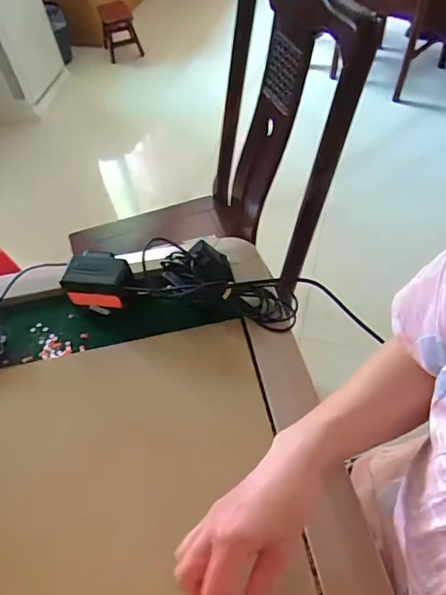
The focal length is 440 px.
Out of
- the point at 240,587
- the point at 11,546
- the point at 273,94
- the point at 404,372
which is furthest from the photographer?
the point at 273,94

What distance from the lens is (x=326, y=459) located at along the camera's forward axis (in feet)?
1.24

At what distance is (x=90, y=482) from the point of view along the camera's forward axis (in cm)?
57.7

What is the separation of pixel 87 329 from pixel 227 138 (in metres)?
0.87

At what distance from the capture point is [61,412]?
0.56 m

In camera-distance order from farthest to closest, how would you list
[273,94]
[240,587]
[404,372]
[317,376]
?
[317,376] > [273,94] > [404,372] > [240,587]

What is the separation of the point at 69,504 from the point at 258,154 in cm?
76.6

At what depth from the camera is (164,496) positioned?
23.46 inches

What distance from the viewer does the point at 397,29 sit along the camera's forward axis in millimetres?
2167

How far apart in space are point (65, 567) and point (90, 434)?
0.515 feet

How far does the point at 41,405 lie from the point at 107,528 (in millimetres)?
182

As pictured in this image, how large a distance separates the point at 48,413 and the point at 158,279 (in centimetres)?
21.7

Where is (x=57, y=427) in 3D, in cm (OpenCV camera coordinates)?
(-21.0, 16.6, 56.5)

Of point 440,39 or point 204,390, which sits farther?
point 440,39

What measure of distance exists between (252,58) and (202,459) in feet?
2.65

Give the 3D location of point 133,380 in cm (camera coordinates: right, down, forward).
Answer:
(-11.6, 10.8, 57.4)

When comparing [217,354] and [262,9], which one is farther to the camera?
[262,9]

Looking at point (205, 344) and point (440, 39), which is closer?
point (205, 344)

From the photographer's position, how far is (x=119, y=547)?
57.0 cm

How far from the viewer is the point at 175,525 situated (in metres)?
0.59

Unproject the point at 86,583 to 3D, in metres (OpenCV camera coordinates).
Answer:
(-0.168, 0.352, 0.545)

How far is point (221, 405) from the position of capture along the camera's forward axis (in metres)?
0.60

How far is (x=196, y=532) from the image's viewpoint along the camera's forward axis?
1.144 ft
